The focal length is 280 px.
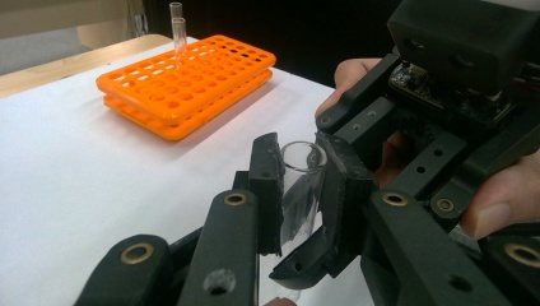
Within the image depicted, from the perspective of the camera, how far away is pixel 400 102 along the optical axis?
12.9 centimetres

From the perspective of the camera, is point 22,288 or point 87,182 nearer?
point 22,288

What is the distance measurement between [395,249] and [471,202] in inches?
2.45

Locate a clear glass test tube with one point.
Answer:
[302, 191]

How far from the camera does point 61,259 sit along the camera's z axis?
8.39 inches

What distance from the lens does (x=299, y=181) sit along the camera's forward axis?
90 millimetres

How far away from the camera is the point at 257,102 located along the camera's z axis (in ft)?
1.401

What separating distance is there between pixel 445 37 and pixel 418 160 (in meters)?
0.045

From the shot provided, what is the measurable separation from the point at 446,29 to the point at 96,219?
0.912ft

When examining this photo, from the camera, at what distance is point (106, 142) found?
12.44 inches

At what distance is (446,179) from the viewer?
107 mm

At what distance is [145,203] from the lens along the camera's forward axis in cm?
26.3

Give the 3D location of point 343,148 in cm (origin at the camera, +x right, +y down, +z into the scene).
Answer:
(2.5, -0.2, 9.5)

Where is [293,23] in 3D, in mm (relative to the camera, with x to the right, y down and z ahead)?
(91, -494, 1051)

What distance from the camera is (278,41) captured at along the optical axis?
1.125 metres

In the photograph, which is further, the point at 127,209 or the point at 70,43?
the point at 70,43

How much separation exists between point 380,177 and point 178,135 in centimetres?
23.3

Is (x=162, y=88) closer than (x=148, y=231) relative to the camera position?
No
